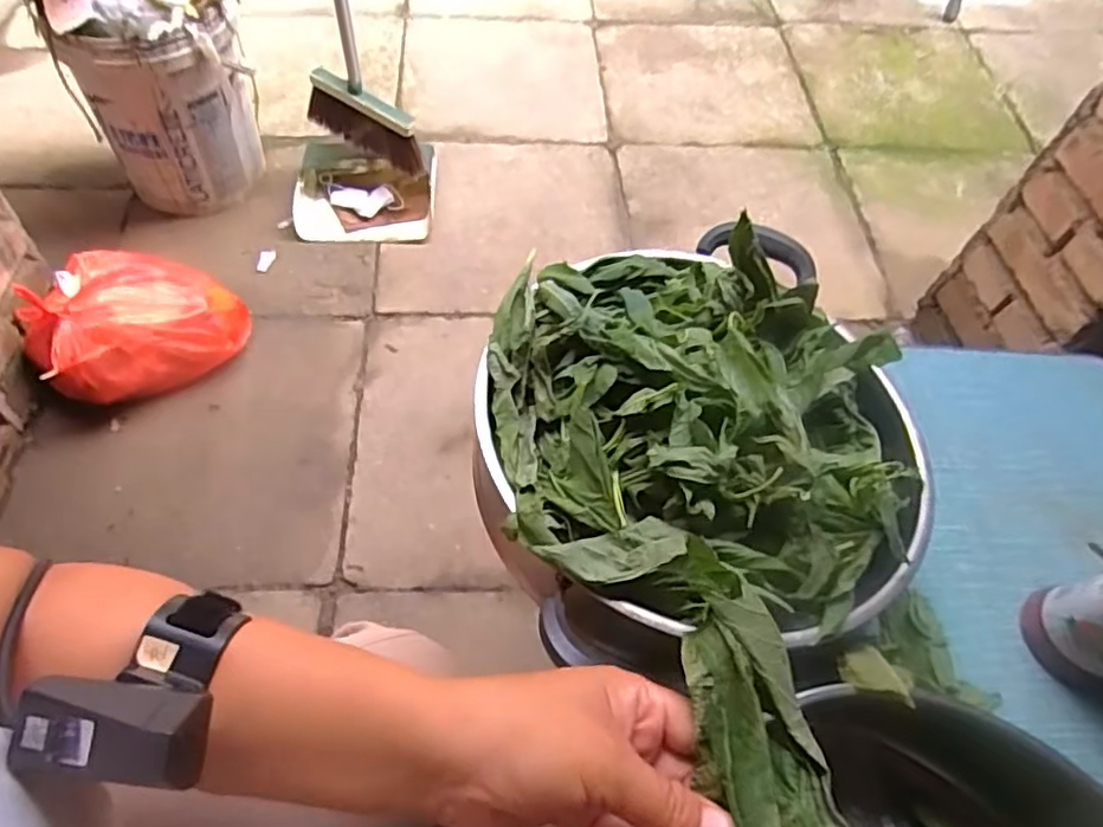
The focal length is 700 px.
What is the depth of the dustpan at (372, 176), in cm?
139.7
